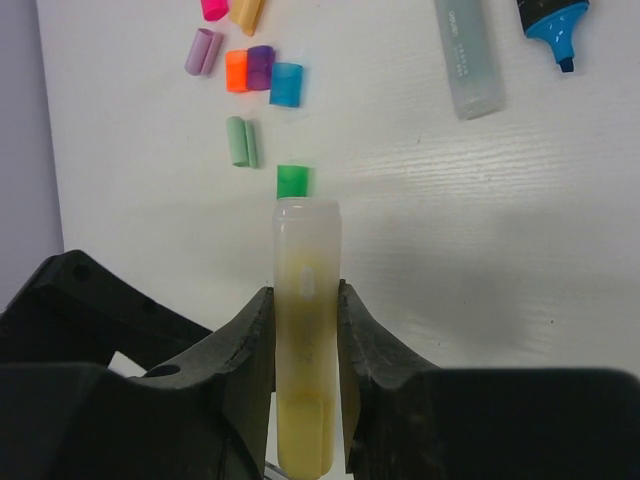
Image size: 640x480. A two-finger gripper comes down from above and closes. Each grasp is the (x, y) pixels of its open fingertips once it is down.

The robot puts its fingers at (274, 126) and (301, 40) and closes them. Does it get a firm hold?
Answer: Yes

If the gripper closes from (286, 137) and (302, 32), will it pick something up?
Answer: Yes

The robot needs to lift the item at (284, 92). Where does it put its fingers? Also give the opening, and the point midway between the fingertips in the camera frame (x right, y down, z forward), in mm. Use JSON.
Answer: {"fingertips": [[287, 132], [289, 39]], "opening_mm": 69, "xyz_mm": [-26, -121, 304]}

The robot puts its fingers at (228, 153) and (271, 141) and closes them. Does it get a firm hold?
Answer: Yes

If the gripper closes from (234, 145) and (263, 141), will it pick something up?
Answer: Yes

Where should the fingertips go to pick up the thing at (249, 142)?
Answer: [[242, 92], [255, 193]]

